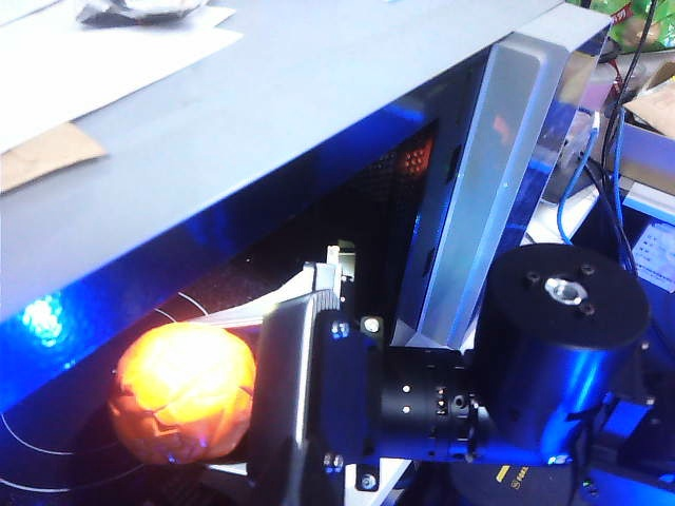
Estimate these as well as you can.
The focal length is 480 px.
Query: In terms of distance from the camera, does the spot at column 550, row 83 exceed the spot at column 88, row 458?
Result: No
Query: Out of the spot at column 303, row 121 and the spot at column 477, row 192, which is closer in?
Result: spot at column 303, row 121
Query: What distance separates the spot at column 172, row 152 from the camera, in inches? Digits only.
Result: 5
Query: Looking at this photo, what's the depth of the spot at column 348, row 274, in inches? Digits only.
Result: 10
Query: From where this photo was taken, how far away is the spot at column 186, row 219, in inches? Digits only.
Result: 5
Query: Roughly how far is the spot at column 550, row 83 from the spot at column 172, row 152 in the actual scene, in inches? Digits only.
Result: 7
